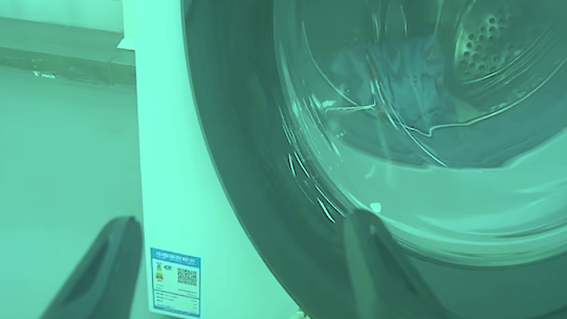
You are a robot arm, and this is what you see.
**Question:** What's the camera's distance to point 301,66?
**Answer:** The camera is separated from point 301,66 by 462 millimeters.

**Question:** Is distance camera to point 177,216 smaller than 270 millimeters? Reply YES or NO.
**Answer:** NO

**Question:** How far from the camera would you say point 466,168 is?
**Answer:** The camera sees point 466,168 at a depth of 524 millimeters.

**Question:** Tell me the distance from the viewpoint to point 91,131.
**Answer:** Point 91,131 appears at a camera distance of 1074 millimeters.

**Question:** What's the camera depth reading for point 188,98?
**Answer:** Point 188,98 is at a depth of 506 millimeters.

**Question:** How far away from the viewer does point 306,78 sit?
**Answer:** The depth of point 306,78 is 464 millimeters.

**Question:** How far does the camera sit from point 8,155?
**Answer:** Along the camera's viewing axis, point 8,155 is 980 millimeters out.

